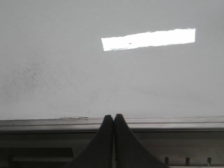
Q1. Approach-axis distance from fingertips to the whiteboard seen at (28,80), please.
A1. 20.9 cm.

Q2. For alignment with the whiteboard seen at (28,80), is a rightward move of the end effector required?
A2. No.

